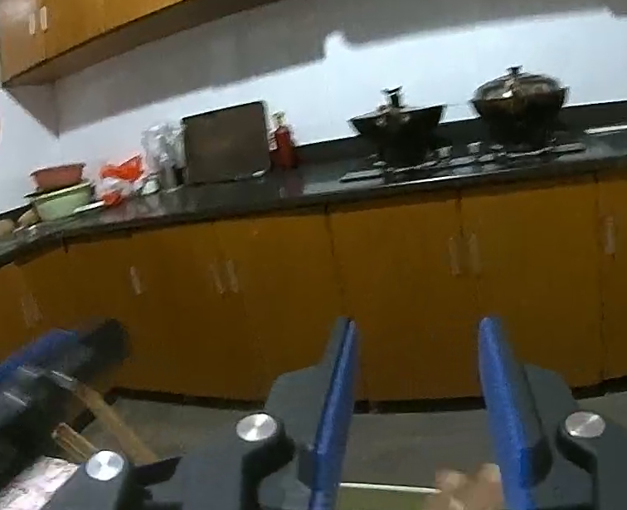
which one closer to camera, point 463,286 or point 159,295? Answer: point 463,286
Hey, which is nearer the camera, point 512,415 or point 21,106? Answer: point 512,415
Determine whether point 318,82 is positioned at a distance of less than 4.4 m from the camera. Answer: Yes
